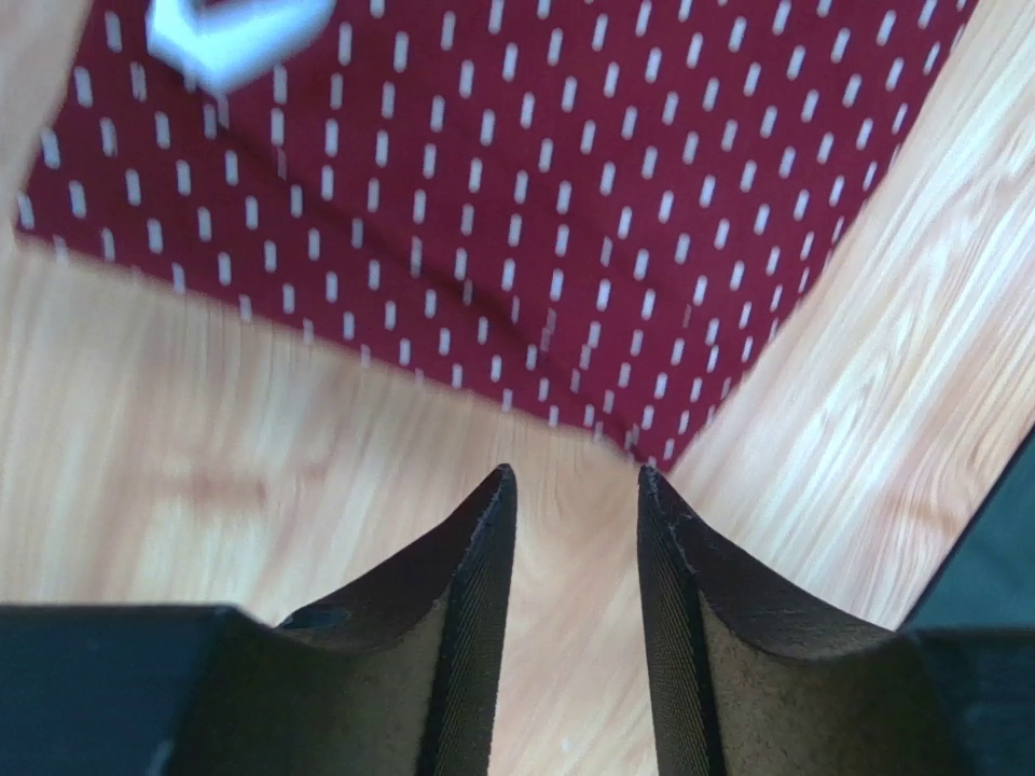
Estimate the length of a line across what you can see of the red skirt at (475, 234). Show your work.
True size ~ 25.1 cm
Edge pixels: (32, 234), (841, 234)
Size in pixels = 841 - 32 = 809 px
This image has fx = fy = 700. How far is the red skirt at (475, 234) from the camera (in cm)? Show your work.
Distance from the camera = focal length * true size / size in pixels = 700 * 25.1 / 809 = 21.7 cm
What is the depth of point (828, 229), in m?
0.24
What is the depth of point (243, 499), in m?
0.24
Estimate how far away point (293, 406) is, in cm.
22.9
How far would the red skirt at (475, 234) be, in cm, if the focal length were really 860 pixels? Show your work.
Distance from the camera = focal length * true size / size in pixels = 860 * 25.1 / 809 = 26.7 cm
